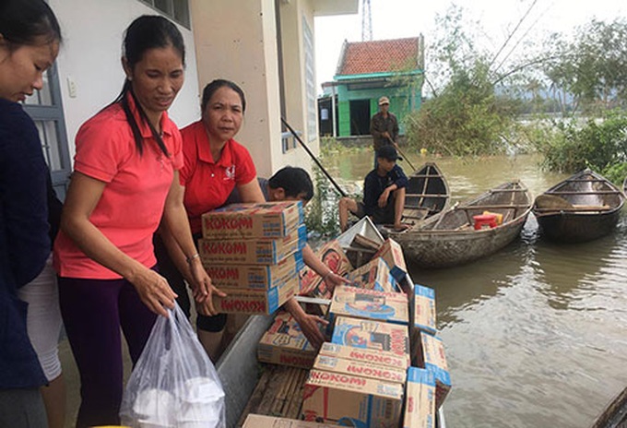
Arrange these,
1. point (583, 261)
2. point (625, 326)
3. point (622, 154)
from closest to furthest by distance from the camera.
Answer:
point (625, 326), point (583, 261), point (622, 154)

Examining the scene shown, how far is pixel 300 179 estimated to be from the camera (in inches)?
86.0

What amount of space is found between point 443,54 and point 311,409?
16445 mm

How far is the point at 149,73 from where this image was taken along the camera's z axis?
1.35m

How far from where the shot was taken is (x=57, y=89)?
2.83 m

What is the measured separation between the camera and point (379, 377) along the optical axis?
153cm

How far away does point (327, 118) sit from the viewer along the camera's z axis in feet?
66.1

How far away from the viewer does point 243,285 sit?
178 centimetres

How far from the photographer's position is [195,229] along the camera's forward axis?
1989 mm

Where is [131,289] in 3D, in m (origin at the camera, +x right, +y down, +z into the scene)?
(-0.60, 0.25, 1.42)

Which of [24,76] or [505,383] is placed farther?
[505,383]

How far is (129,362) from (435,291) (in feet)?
10.1

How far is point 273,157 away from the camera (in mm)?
3627

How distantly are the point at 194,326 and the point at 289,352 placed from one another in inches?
45.9

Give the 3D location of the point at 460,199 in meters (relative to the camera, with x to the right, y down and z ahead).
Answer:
(3.04, -0.30, 8.99)

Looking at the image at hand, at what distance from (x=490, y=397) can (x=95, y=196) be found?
9.13 feet

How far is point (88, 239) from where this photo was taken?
1187mm

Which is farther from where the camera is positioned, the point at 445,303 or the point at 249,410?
the point at 445,303

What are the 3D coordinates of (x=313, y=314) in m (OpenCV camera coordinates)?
(0.00, 0.57, 2.48)

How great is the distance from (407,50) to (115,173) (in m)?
19.1

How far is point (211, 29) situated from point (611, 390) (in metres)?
3.89

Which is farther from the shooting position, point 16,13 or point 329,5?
point 329,5

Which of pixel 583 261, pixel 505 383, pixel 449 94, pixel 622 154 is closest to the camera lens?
pixel 505 383
